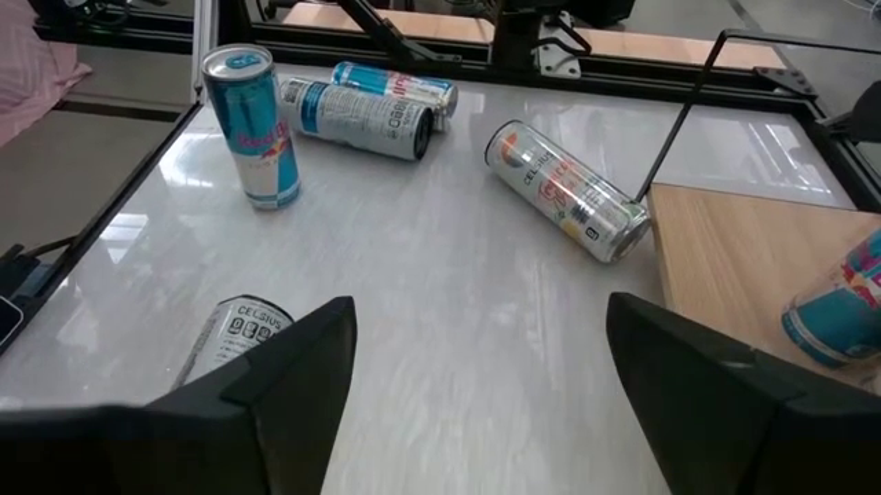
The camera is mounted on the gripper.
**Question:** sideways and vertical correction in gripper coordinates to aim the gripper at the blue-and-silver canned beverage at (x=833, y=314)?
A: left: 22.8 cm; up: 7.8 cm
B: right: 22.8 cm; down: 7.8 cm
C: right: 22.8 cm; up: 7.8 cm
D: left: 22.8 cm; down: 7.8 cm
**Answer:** B

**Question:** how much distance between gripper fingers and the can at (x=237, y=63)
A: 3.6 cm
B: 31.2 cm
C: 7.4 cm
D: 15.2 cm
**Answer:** B

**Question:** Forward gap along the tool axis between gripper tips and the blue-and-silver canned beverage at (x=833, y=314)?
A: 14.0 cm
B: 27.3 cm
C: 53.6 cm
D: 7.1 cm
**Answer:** A

